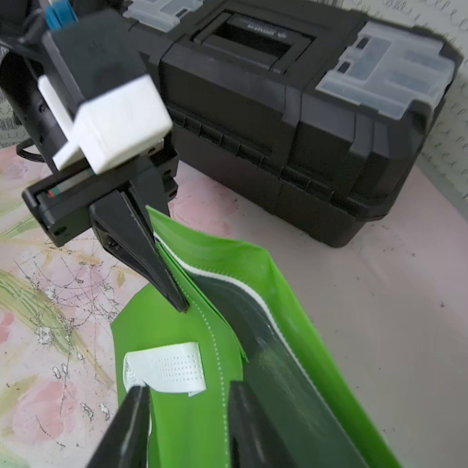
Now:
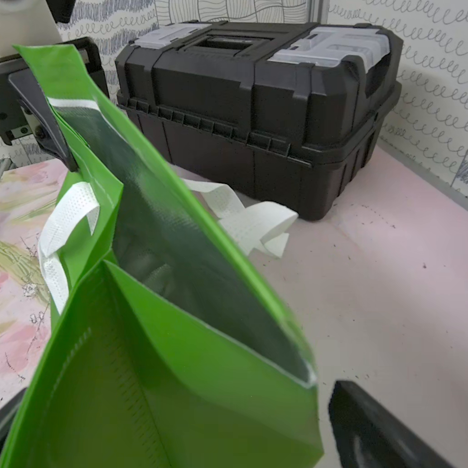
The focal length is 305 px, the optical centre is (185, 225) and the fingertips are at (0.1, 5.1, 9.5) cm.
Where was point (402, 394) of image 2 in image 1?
[422, 446]
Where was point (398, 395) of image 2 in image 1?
[419, 447]
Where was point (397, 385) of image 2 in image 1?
[418, 438]
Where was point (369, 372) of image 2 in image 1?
[393, 425]
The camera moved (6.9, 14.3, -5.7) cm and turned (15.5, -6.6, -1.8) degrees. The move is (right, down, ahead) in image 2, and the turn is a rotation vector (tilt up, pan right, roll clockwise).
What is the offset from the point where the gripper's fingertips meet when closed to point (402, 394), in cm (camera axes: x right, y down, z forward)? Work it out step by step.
Same point in image 1: (422, 446)
Lens distortion: small
With the camera's turn undone = (422, 446) rotated by (-15.5, 6.6, 1.8) degrees = (569, 668)
Disparity in y = 668 − 394 = 274 px
Pixels from centre = 668 − 225 = 443 px
Depth = (focal length × move down − pixels from centre × move ahead) ÷ disparity = (305 × 14.3 − 443 × (-5.7)) ÷ 274 = (4361.5 − (-2525.1)) ÷ 274 = 6886.6 ÷ 274 = 25.1 cm
Right of the camera ≈ 17.9 cm
Down from the camera ≈ 13.0 cm
Offset = (right, down, depth) − fingertips = (17.9, 13.0, 25.1) − (0.1, 5.1, 9.5) = (17.8, 7.9, 15.6) cm
Would closing now pinch that exact spot? no
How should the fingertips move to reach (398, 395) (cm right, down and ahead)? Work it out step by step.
Same point in image 1: (419, 447)
Lens distortion: small
With the camera's turn undone = (419, 447) rotated by (-15.5, 6.6, 1.8) degrees = (564, 669)
Disparity in y = 669 − 395 = 274 px
Pixels from centre = 669 − 225 = 444 px
Depth = (focal length × move down − pixels from centre × move ahead) ÷ disparity = (305 × 14.3 − 444 × (-5.7)) ÷ 274 = (4361.5 − (-2530.8)) ÷ 274 = 6892.3 ÷ 274 = 25.2 cm
Right of the camera ≈ 17.7 cm
Down from the camera ≈ 13.2 cm
Offset = (right, down, depth) − fingertips = (17.7, 13.2, 25.2) − (0.1, 5.1, 9.5) = (17.6, 8.1, 15.7) cm
Would closing now pinch that exact spot? no
